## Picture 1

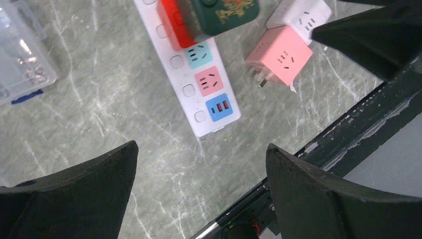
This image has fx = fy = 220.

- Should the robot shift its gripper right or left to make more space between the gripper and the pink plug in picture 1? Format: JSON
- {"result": "left"}
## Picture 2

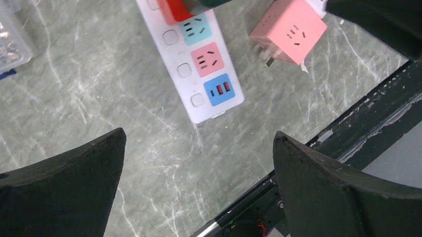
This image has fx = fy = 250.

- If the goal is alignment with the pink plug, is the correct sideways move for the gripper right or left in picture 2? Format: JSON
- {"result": "right"}
